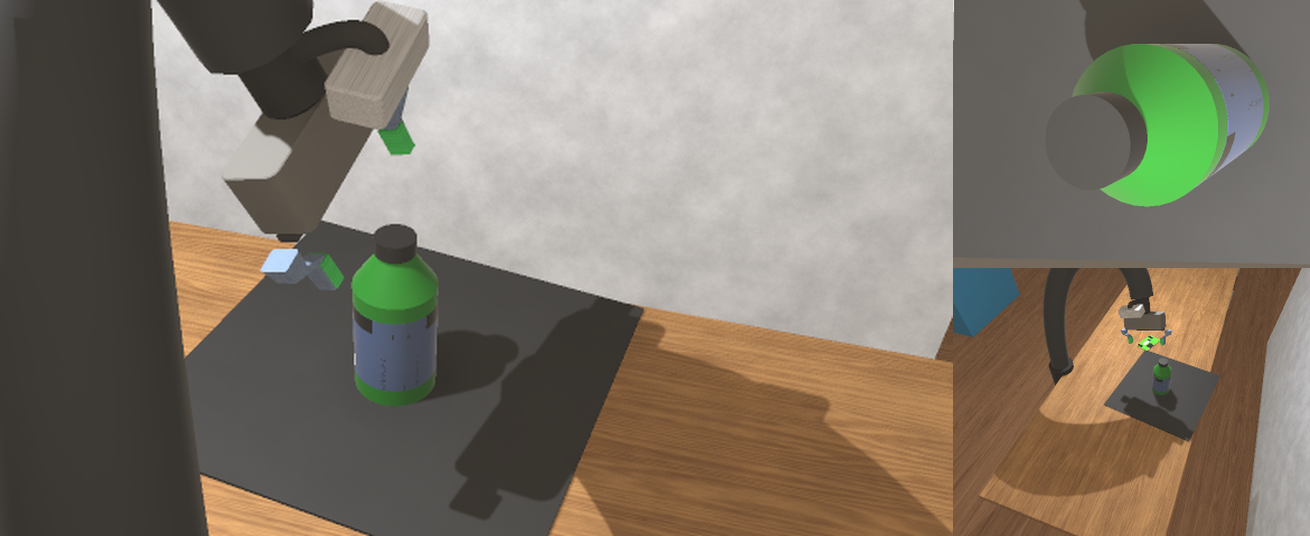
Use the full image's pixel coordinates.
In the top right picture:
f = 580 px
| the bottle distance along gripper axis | 79 mm |
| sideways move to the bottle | left by 18 mm |
